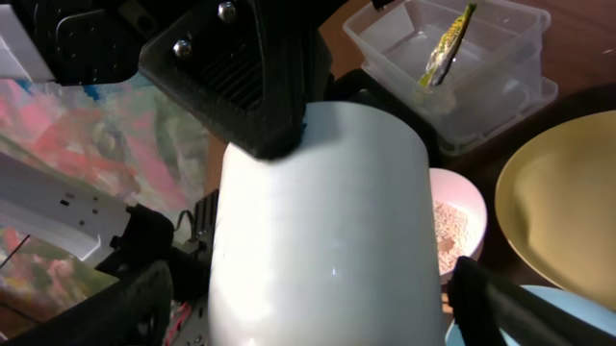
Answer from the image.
If we cropped this photo down to only its left half, would the rice at [449, 216] still be in it? Answer: No.
What sign is the rice at [449, 216]'s horizontal offset from centre if rightward counts as positive, negative or positive? Answer: Positive.
